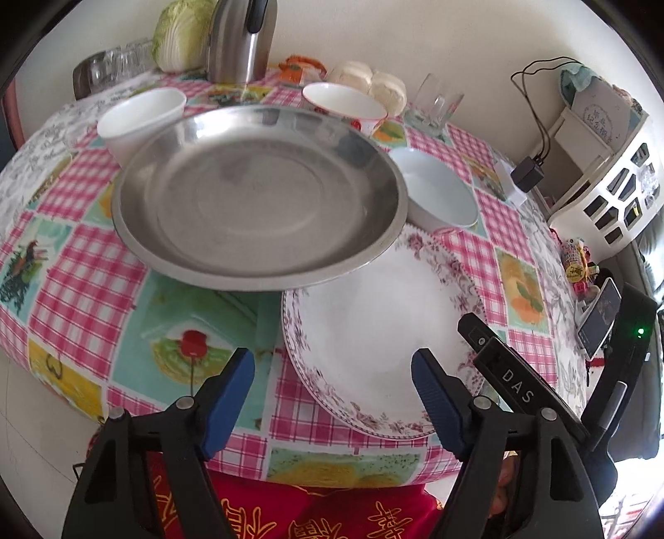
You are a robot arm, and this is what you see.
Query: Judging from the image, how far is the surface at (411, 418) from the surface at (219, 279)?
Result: Roughly 6.0 in.
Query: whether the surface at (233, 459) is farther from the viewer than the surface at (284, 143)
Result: No.
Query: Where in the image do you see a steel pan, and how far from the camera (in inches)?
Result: (257, 195), 7.5 in
